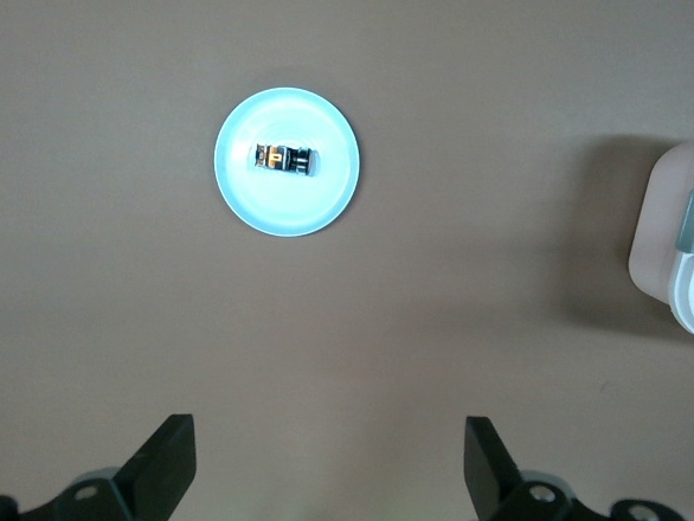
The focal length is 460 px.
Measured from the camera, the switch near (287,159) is 0.57 meters away.
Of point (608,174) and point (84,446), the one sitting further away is point (84,446).
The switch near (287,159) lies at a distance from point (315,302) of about 0.19 meters.
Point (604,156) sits 0.58 meters from the camera.
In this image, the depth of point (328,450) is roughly 0.66 meters.
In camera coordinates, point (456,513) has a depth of 0.67 meters.
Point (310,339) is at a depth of 0.64 meters.
